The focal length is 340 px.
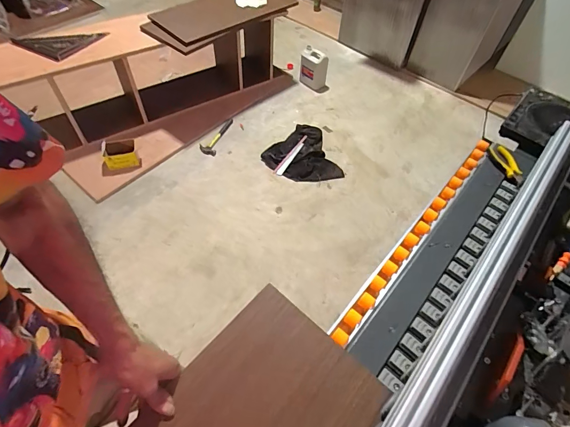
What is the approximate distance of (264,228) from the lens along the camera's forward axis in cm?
158.9

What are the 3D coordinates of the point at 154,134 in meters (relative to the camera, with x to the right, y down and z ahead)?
(-0.711, -0.435, 1.873)

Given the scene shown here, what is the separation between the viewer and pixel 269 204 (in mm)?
1698

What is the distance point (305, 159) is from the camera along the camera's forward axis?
179.7cm

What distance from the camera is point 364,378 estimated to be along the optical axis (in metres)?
0.564

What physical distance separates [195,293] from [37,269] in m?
1.073

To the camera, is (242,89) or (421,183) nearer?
(421,183)

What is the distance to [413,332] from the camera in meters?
0.627

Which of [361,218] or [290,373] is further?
[361,218]

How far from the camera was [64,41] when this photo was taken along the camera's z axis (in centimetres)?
152.7

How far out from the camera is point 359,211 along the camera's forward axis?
172.4 centimetres

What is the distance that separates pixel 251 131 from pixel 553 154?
5.021ft

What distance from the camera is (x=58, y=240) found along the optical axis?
40.6 cm

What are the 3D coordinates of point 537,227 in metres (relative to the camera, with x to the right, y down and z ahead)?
(0.462, 0.024, 0.622)

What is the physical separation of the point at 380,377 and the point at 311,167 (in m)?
1.299

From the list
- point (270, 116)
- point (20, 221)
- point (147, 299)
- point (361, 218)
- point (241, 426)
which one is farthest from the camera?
point (270, 116)

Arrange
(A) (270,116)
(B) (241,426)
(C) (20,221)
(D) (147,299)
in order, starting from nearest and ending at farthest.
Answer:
1. (C) (20,221)
2. (B) (241,426)
3. (D) (147,299)
4. (A) (270,116)

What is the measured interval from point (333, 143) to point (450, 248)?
4.209ft

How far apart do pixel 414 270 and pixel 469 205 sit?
227 mm

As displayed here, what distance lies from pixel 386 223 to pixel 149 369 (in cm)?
138.3

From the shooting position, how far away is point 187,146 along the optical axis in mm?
1891

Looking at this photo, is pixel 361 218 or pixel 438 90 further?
pixel 438 90

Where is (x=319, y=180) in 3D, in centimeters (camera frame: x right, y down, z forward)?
(18.2, -17.9, 178.4)
